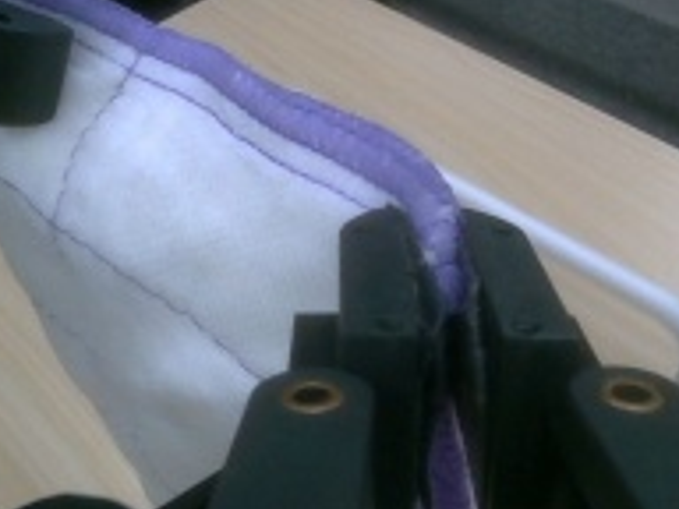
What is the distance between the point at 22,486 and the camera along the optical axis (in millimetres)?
378

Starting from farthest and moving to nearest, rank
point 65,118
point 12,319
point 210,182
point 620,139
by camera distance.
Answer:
1. point 620,139
2. point 12,319
3. point 65,118
4. point 210,182

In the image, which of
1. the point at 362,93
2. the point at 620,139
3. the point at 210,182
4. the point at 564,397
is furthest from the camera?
the point at 362,93

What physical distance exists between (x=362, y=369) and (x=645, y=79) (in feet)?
5.20

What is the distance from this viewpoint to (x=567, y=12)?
1.65 metres

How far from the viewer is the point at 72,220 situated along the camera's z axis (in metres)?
0.15

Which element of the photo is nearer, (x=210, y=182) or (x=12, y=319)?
(x=210, y=182)

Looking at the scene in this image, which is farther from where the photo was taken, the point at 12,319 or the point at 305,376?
the point at 12,319

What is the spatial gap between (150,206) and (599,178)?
40.5 centimetres

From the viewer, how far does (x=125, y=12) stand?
0.15 m

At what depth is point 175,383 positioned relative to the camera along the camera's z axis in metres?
0.13

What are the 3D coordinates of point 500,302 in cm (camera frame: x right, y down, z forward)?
(1.7, 0.5, 7.9)

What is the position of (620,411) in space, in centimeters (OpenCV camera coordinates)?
(2.4, 1.3, 6.6)

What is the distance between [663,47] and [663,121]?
22.8cm

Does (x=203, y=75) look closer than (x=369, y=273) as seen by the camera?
No

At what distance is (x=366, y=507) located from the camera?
0.06m

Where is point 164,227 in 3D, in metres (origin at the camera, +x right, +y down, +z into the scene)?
(-0.028, -0.004, 0.125)

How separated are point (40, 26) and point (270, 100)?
5.0 cm

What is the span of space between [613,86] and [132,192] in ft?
4.95

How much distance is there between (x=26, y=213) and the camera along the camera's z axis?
0.15m

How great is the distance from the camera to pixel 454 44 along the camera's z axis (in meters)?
0.58

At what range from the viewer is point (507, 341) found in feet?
0.24

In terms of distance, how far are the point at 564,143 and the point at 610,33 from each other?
4.069 ft
